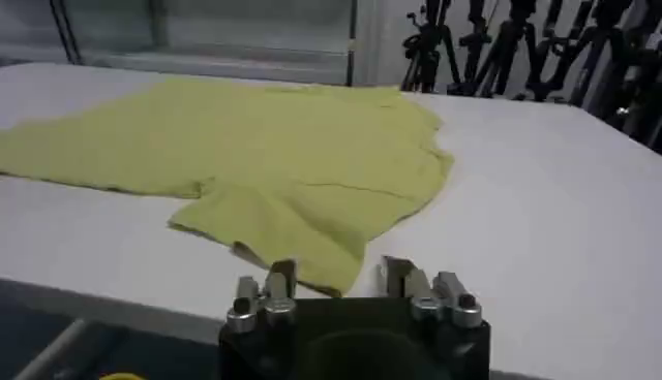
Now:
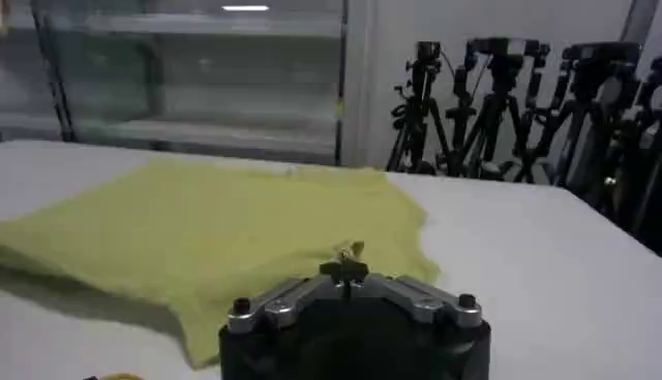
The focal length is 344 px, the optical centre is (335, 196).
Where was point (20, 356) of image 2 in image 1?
[93, 213]
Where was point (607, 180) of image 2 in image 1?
[620, 110]
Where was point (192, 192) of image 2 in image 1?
[215, 104]
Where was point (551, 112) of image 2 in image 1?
[569, 41]
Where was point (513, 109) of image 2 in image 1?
[530, 38]
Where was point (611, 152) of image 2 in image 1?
[627, 86]
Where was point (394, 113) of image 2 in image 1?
[406, 43]
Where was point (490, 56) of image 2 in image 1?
out of view
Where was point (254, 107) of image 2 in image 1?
[262, 39]
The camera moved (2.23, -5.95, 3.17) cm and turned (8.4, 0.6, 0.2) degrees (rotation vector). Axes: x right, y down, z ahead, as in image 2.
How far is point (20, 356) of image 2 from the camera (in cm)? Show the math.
Match in image 1: (93, 213)
Lens distortion: small
Without the rotation = (93, 213) rotated by (-8.4, -0.6, -0.2) degrees = (83, 266)
Disparity in y = 266 - 356 = -90 px
Pixels from centre = 266 - 196 = 70 px
Depth = (focal length * move down - pixels from centre * move ahead) / disparity = (344 * (-5.95) - 70 * 3.17) / (-90) = (-2046.8 - 221.9) / (-90) = -2268.7 / (-90) = 25.2 cm
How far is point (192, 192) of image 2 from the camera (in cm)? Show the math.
Match in image 1: (215, 104)
Lens distortion: small
Without the rotation = (215, 104) rotated by (-8.4, -0.6, -0.2) degrees = (214, 157)
Disparity in y = 157 - 192 = -35 px
Pixels from centre = 157 - 196 = -39 px
Depth = (focal length * move down - pixels from centre * move ahead) / disparity = (344 * (-5.95) - (-39) * 3.17) / (-35) = (-2046.8 - (-123.63)) / (-35) = -1923.17 / (-35) = 54.9 cm
